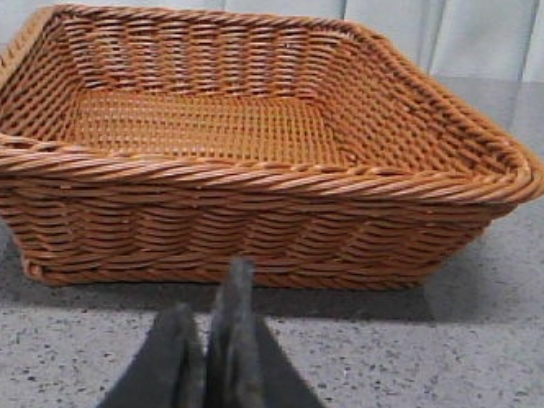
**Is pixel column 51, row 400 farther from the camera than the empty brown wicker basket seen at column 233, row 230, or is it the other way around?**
empty brown wicker basket seen at column 233, row 230

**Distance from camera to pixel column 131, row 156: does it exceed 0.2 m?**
yes

